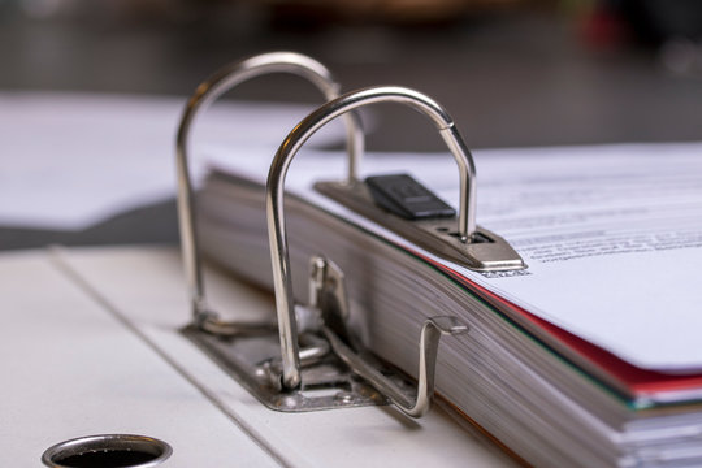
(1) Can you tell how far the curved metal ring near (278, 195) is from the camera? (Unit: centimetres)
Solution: 44.0 cm
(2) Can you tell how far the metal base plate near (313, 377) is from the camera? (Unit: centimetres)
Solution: 45.6 cm
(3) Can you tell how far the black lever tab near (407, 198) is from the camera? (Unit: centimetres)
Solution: 47.9 cm
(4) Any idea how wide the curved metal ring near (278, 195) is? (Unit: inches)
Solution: 2.2 in
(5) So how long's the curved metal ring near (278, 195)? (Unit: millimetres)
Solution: 84 mm
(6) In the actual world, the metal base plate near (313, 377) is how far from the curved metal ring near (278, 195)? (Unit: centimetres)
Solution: 5.2 cm
